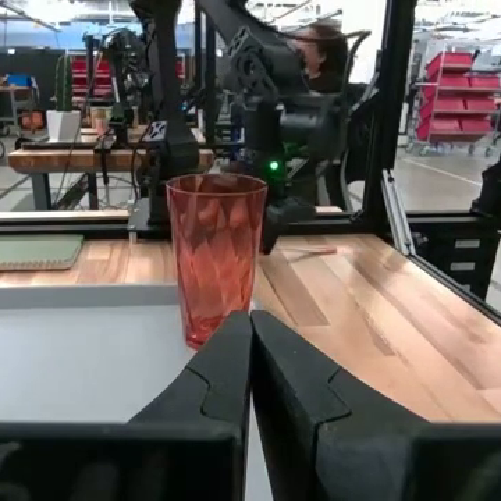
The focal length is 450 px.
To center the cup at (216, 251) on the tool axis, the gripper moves 0.8 cm left and 7.8 cm down.
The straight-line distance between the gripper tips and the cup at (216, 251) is 28.9 cm.
